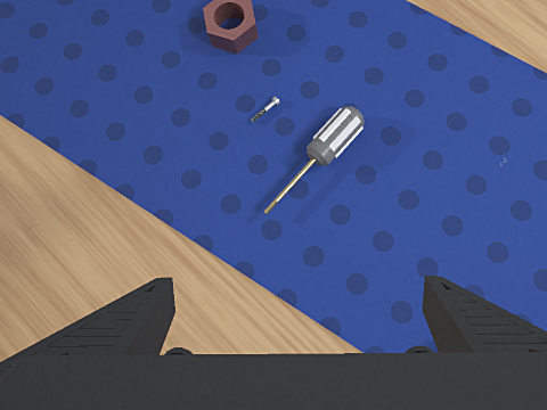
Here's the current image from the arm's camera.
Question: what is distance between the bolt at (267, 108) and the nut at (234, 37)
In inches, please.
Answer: 2.0

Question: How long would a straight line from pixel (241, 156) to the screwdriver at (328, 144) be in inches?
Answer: 2.3

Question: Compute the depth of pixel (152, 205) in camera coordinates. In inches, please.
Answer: 12.8

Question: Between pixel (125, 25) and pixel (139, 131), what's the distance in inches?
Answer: 3.2

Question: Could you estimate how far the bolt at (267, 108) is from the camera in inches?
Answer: 13.0

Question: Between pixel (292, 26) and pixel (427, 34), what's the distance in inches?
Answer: 3.6

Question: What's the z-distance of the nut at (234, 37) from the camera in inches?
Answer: 13.0

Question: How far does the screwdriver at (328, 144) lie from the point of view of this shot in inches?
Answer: 12.1

